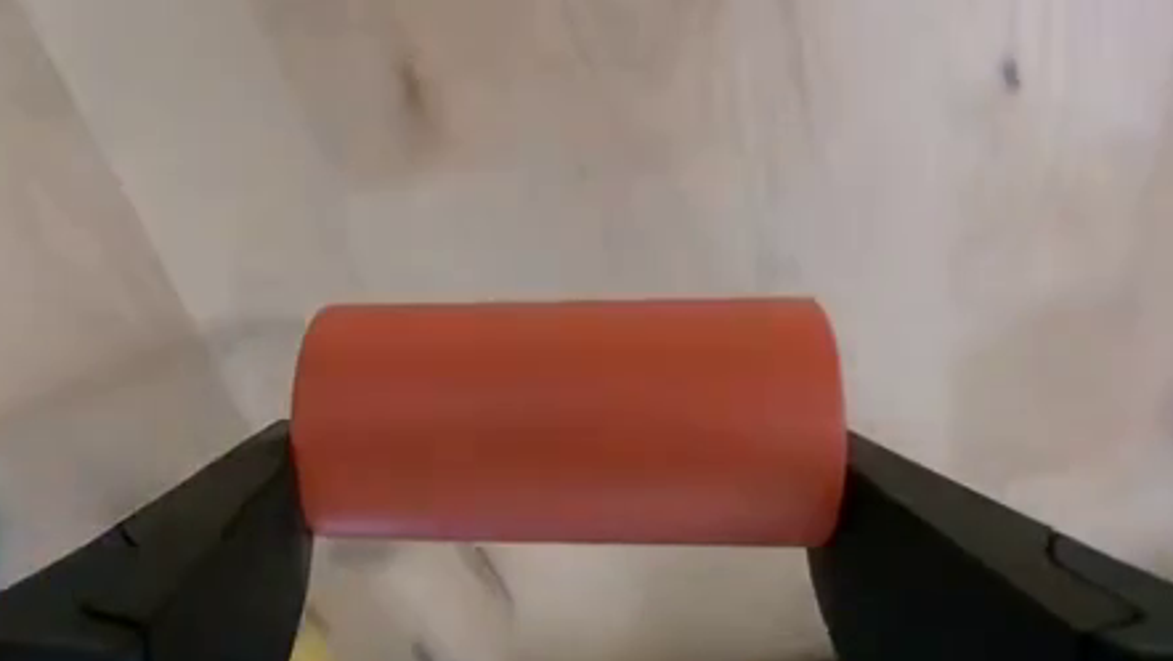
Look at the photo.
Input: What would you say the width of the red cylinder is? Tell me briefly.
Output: Close to 0.026 metres.
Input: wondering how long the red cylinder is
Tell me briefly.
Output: It's about 0.057 metres long.
